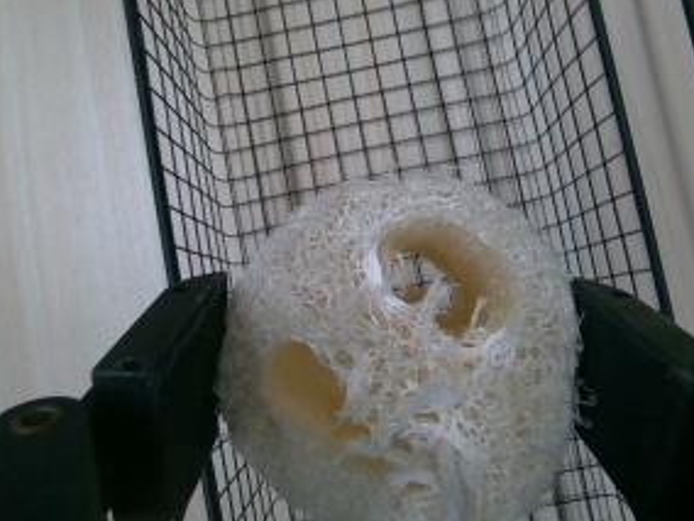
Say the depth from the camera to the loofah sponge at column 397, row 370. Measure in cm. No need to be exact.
Looks like 8 cm.
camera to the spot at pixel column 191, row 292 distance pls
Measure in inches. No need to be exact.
It's roughly 3 in from the lens.
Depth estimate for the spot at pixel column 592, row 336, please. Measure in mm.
The spot at pixel column 592, row 336 sits about 85 mm away.
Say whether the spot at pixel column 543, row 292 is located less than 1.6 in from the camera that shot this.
No
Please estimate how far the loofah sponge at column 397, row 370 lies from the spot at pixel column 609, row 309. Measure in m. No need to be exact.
About 0.03 m apart.
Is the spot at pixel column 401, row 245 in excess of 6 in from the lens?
No
